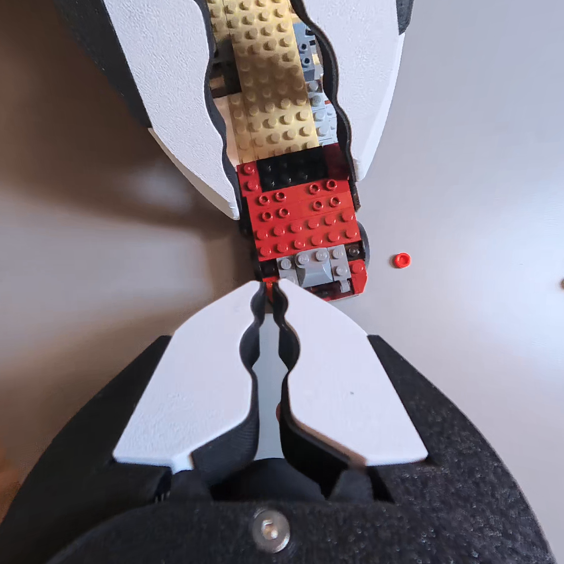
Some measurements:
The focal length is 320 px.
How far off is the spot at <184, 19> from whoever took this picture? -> 3.9 in
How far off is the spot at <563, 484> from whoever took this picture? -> 6.3 in
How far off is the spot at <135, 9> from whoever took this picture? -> 3.8 in
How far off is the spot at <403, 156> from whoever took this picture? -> 7.2 in
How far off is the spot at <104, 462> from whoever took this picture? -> 2.3 in
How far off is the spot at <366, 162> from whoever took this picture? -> 5.8 in
